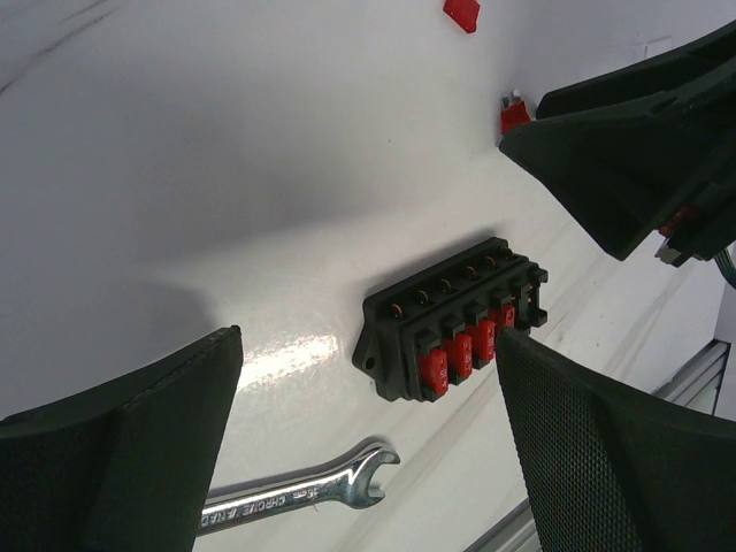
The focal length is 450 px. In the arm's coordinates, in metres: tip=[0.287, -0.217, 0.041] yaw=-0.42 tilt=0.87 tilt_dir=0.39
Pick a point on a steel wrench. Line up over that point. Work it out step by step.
Steel wrench: pixel (343, 483)
Spot straight below the gripper: (294, 303)
Error right in the image ≈ 0.018 m
Error up in the image ≈ -0.092 m
Image right, in the arm's axes = (cos(yaw), sin(yaw)) = (cos(-0.42), sin(-0.42)) = (0.913, -0.408)
Image up, in the arm's axes = (-sin(yaw), cos(yaw)) = (0.408, 0.913)
Move = error right · image right + error up · image up = 0.018 · (0.913, -0.408) + (-0.092) · (0.408, 0.913) = (-0.021, -0.091) m
Goal = tip + move = (0.287, -0.217) + (-0.021, -0.091) = (0.266, -0.308) m
Distance to move = √((-0.021)² + (-0.091)²) = 0.093 m
Lined up before the move (within 0.02 m)? 0.093 ≥ 0.02, so no
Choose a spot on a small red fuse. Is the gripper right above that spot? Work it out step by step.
Small red fuse: pixel (484, 332)
Spot straight below the gripper: (294, 303)
Error right in the image ≈ 0.074 m
Error up in the image ≈ -0.021 m
Image right, in the arm's axes = (cos(yaw), sin(yaw)) = (cos(-0.42), sin(-0.42)) = (0.913, -0.408)
Image up, in the arm's axes = (-sin(yaw), cos(yaw)) = (0.408, 0.913)
Move = error right · image right + error up · image up = 0.074 · (0.913, -0.408) + (-0.021) · (0.408, 0.913) = (0.059, -0.049) m
Goal = tip + move = (0.287, -0.217) + (0.059, -0.049) = (0.346, -0.266) m
Distance to move = √(0.059² + (-0.049)²) = 0.077 m
Lined up (within 0.02 m)? 0.077 ≥ 0.02, so no
